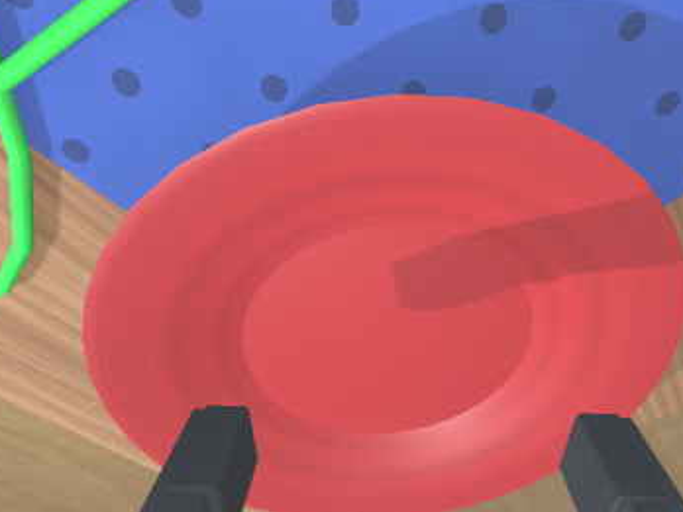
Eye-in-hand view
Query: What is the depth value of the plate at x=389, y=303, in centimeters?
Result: Its depth is about 12.2cm.
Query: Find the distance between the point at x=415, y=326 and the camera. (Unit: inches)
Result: About 5.0in.
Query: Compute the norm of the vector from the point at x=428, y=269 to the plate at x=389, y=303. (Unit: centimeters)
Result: Around 1.5cm, point to point.
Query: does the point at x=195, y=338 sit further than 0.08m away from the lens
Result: yes
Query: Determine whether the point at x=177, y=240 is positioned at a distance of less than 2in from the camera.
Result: no
